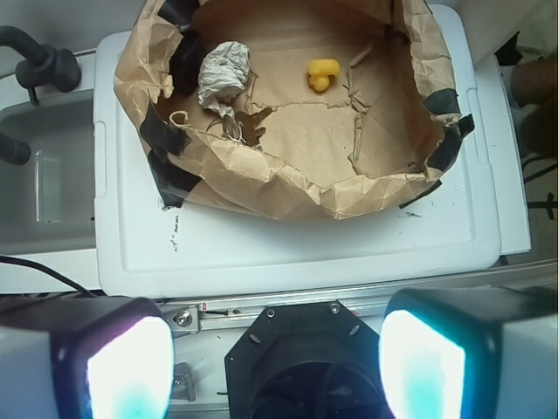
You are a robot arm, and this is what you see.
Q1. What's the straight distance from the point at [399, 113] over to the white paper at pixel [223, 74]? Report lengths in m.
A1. roughly 0.182m

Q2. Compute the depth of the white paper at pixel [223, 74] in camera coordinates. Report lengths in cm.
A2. roughly 25.3cm

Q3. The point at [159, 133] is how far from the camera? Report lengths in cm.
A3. roughly 20.1cm

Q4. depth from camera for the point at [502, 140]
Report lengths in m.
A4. roughly 0.290m

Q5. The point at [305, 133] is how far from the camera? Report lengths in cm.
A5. roughly 29.5cm

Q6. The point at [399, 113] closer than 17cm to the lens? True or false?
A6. false

